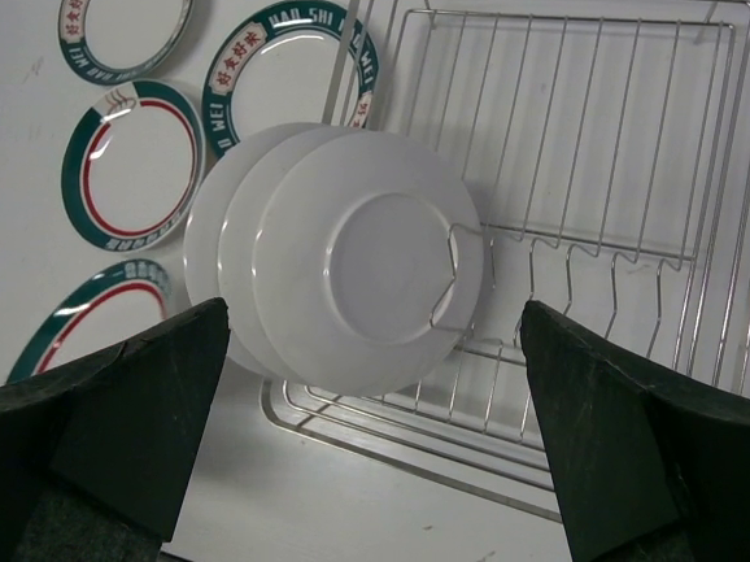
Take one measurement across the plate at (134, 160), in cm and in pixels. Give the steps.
Physical size: about 19.8 cm
Edges: (101, 248), (164, 85)
Size in pixels = sqrt((164 - 101)^2 + (248 - 85)^2) = 175 px
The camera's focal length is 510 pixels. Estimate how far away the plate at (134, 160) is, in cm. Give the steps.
Depth = focal length * physical size / size in pixels = 510 * 19.8 / 175 = 57.7 cm
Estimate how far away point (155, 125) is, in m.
0.580
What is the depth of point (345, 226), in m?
0.341
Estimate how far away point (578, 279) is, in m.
0.424
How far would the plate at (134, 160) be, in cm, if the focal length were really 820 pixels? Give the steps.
Depth = focal length * physical size / size in pixels = 820 * 19.8 / 175 = 92.8 cm
